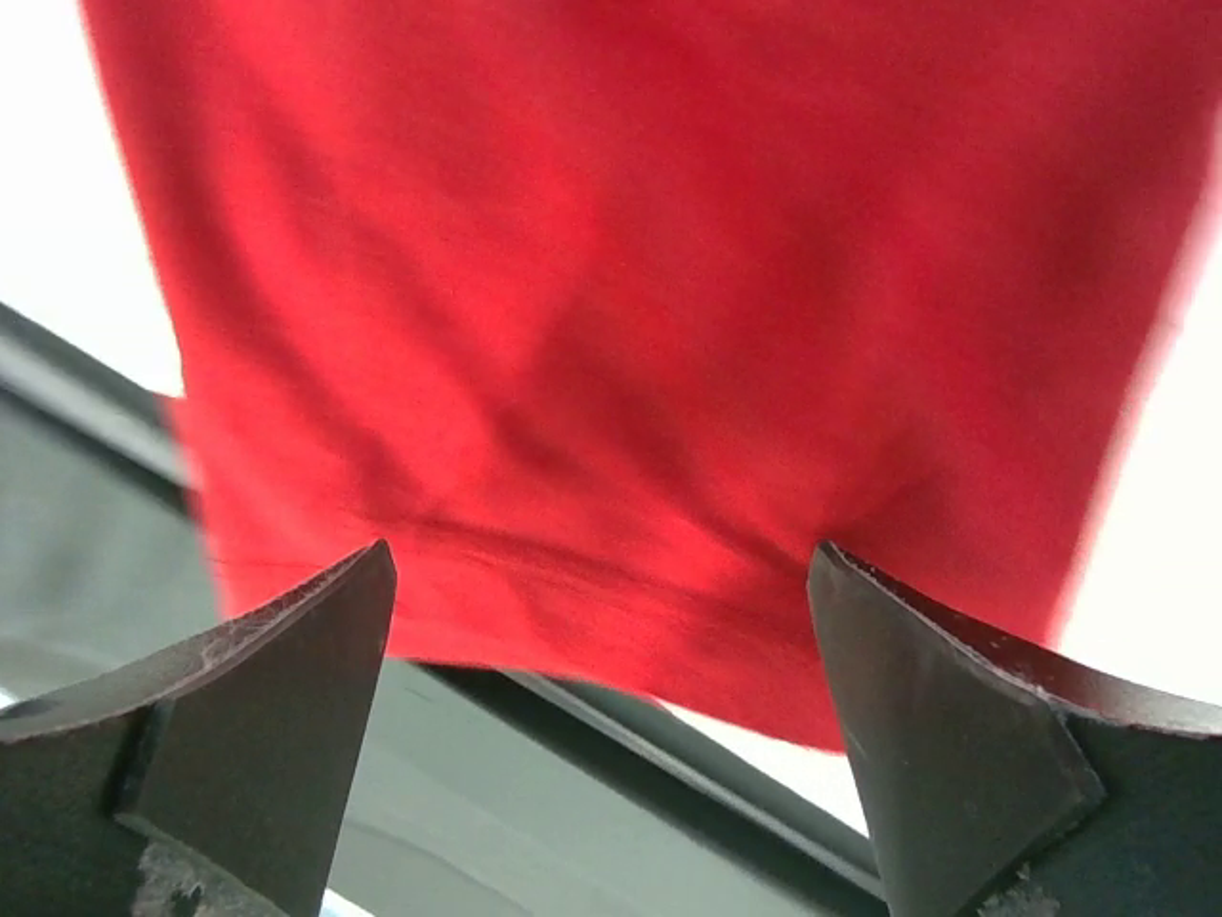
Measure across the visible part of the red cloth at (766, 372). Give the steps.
Real size ≈ 18.9 cm
Edges: (186, 372), (1131, 372)
Size in the image = 1131 − 186 = 945 px
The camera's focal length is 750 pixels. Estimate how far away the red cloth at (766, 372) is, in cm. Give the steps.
Distance from the camera = focal length × real size / size in the image = 750 × 18.9 / 945 = 15.0 cm
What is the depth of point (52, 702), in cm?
7.7
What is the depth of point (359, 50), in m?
0.130
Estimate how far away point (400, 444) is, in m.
0.167
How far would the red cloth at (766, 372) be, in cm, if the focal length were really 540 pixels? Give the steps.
Distance from the camera = focal length × real size / size in the image = 540 × 18.9 / 945 = 10.8 cm
